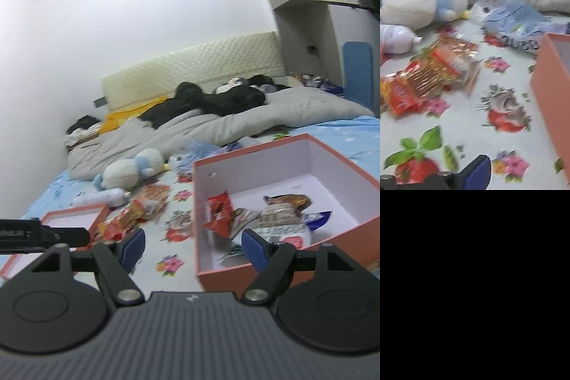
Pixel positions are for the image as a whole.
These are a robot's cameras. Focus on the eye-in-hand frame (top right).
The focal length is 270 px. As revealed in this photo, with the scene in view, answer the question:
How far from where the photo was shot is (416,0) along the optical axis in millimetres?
551

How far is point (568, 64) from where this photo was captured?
0.529 meters

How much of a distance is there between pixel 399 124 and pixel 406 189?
1.141ft

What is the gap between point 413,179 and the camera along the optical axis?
358 mm

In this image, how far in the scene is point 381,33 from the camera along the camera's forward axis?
527 millimetres

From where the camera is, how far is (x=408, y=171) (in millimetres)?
367

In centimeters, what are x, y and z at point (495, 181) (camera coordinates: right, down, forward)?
(2.5, 12.2, 37.0)

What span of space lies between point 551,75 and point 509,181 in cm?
19.2

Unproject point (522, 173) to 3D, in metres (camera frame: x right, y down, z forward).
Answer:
(0.068, 0.116, 0.383)

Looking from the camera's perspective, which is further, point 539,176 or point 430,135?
point 430,135

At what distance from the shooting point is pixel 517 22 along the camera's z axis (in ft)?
2.226

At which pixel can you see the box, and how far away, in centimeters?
[569, 124], 37.4 centimeters

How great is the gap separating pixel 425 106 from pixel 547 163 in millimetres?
229

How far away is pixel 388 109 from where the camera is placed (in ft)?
1.479

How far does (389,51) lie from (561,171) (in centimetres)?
40.8

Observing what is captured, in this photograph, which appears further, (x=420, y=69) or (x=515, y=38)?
(x=515, y=38)

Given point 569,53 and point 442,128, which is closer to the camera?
point 442,128

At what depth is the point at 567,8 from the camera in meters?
0.795
